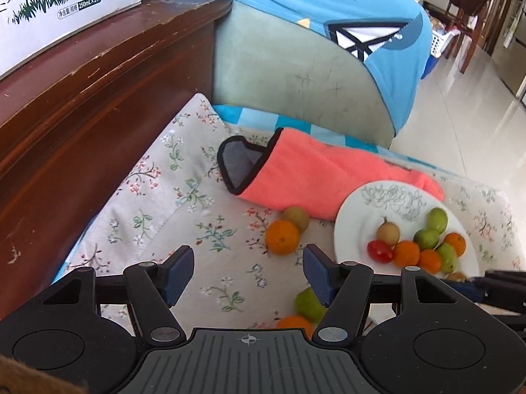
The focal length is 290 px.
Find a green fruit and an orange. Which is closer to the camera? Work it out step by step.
Green fruit: at (307, 305), depth ≈ 22.2 cm
Orange: at (282, 236), depth ≈ 26.4 cm
Comparison: 22.2 < 26.4
Closer: green fruit
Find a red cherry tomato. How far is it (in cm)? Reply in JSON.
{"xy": [380, 251], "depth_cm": 26.2}
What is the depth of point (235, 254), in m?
0.273
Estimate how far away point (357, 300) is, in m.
0.072
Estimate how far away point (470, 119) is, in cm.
126.5
